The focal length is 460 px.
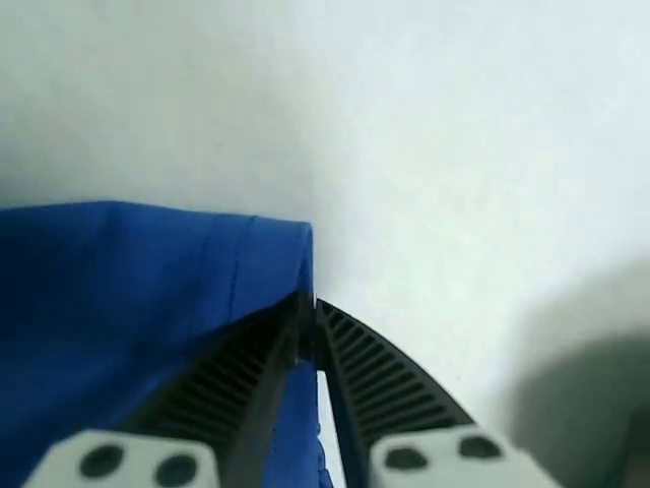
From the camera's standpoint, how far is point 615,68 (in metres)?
0.11

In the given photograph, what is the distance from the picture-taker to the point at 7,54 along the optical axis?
10.9 cm

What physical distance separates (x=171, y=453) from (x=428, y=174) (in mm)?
84

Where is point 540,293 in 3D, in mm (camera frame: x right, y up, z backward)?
(57, -14, -127)

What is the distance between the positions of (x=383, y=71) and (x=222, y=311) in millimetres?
76

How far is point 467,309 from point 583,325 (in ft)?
0.11

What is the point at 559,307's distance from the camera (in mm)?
128

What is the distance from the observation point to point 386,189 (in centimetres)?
11.9

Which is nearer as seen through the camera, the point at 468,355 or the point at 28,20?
the point at 28,20

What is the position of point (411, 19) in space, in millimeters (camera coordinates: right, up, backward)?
(18, 52, -106)

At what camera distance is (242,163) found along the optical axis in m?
0.12

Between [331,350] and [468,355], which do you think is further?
[468,355]

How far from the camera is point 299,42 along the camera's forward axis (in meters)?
0.11

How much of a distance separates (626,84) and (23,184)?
15.2 centimetres

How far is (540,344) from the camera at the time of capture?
0.13 m

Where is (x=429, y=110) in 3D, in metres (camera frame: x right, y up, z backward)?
(0.023, 0.033, -0.112)

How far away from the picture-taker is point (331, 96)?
11.2 cm

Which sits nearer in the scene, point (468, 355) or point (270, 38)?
point (270, 38)

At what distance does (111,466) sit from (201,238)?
0.06 m

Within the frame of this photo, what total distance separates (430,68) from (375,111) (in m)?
0.02

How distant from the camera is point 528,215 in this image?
0.12 meters
